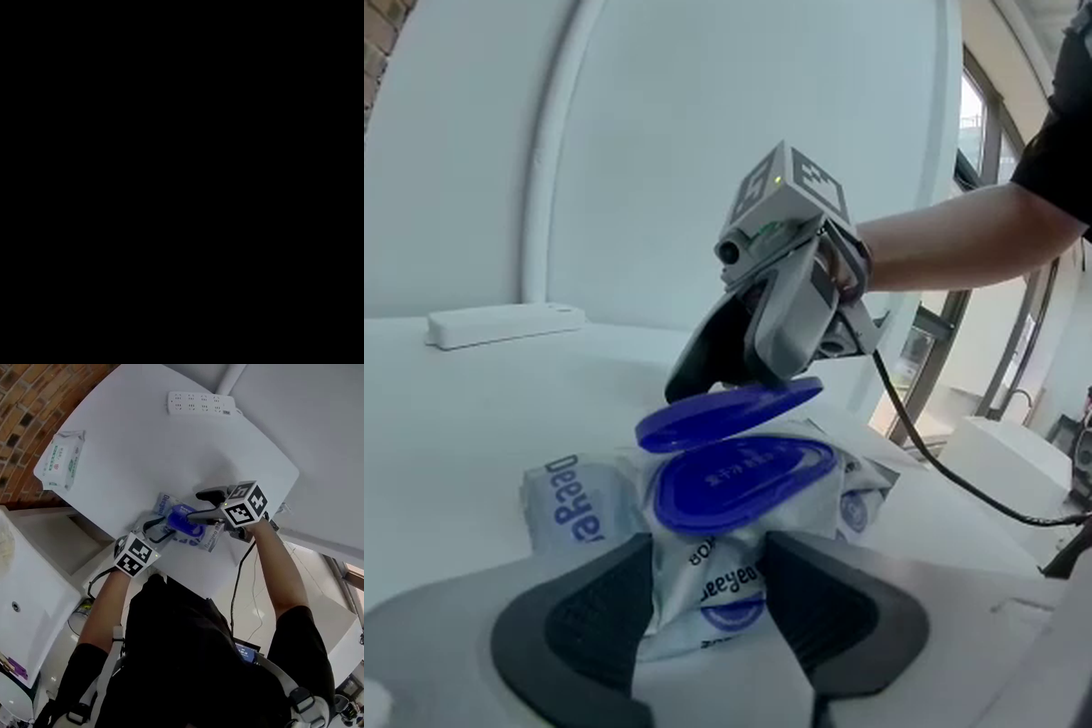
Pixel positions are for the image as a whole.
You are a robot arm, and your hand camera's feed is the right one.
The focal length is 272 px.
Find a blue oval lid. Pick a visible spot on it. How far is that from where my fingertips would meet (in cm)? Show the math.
Where the fingertips would meet: at (723, 525), depth ≈ 11.0 cm
Blue oval lid: at (728, 415), depth ≈ 11.5 cm
Ahead = object depth - fingertip depth = 11.5 - 11.0 = 0.5 cm
Right of the fingertips ≈ 0.2 cm
Down from the fingertips ≈ -4.6 cm
Total distance = √(ahead² + right² + down²) = √(0.5² + 0.2² + (-4.6)²) = 4.6 cm
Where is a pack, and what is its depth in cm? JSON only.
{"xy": [574, 500], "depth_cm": 10.7}
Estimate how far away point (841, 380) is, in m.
0.73
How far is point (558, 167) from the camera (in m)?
0.34
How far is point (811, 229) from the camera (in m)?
0.14
